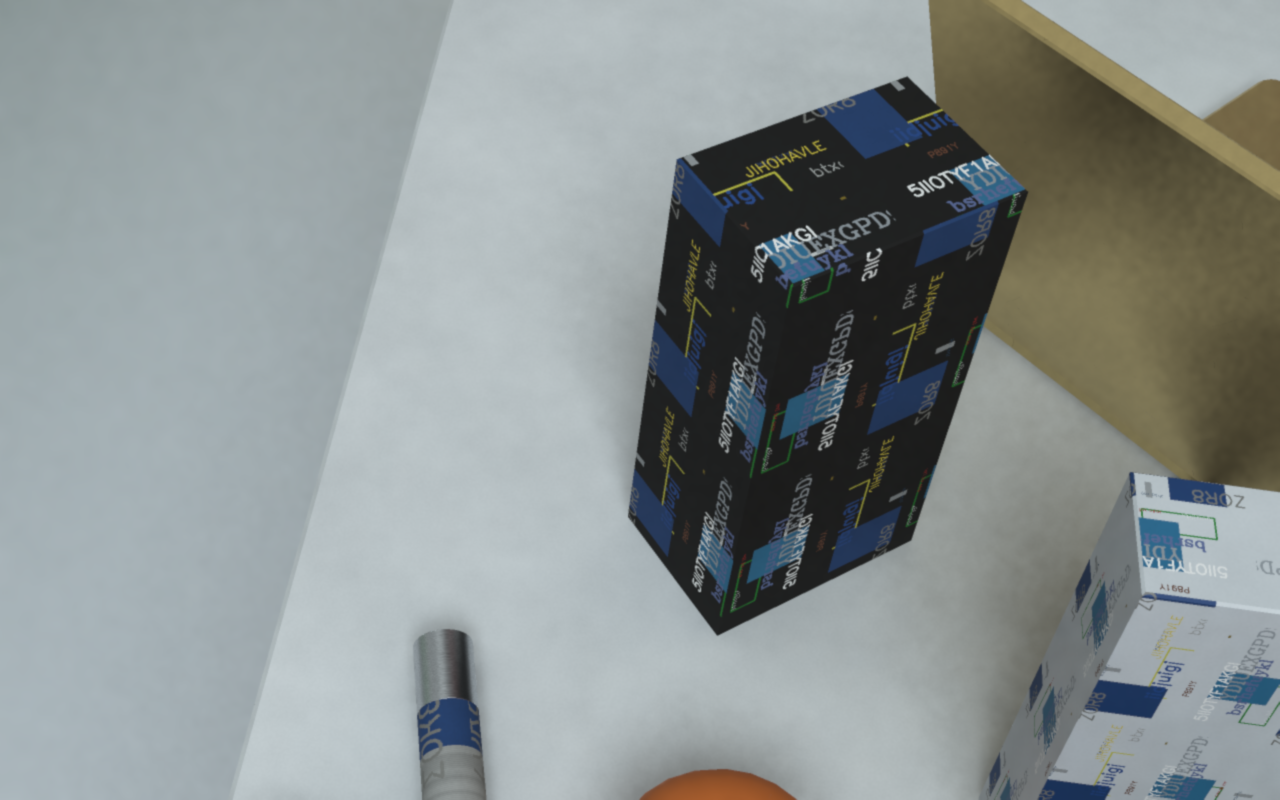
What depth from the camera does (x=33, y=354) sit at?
152.0 centimetres

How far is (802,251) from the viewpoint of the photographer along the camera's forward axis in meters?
0.54

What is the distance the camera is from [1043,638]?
0.68 meters

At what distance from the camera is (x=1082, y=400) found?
0.75 metres

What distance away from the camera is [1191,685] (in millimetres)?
495

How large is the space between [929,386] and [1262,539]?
158 mm

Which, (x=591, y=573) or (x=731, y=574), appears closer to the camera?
(x=731, y=574)

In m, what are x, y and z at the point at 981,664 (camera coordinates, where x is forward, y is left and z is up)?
(0.667, -0.125, -0.096)

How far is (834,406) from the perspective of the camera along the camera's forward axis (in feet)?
1.94

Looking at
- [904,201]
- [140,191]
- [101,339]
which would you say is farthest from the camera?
[140,191]

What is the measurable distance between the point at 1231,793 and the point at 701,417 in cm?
20.2

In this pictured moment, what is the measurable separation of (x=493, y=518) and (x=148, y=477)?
32.58 inches

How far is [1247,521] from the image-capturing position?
48.5cm

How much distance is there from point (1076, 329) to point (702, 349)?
191 mm

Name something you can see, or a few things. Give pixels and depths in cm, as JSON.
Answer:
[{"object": "box", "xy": [813, 343], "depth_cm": 55.6}]

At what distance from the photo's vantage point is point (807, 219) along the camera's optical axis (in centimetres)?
54.6

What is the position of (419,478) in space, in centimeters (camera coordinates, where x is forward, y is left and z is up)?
(70.0, 8.4, -3.0)

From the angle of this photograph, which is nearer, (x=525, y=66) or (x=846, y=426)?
(x=846, y=426)
